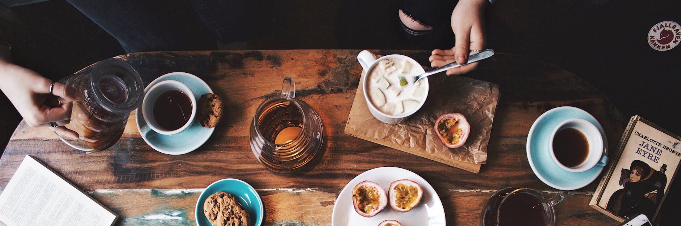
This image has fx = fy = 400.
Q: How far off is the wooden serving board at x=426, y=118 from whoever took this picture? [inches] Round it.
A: Maybe 28 in.
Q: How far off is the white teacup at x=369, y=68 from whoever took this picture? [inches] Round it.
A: Maybe 26 in.
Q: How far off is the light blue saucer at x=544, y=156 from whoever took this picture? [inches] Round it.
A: Maybe 28 in.
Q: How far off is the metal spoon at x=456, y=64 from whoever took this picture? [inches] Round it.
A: Maybe 26 in.
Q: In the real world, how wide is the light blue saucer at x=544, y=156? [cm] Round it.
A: I'd say 14 cm.
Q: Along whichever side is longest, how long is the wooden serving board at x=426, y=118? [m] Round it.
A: About 0.27 m, I think.
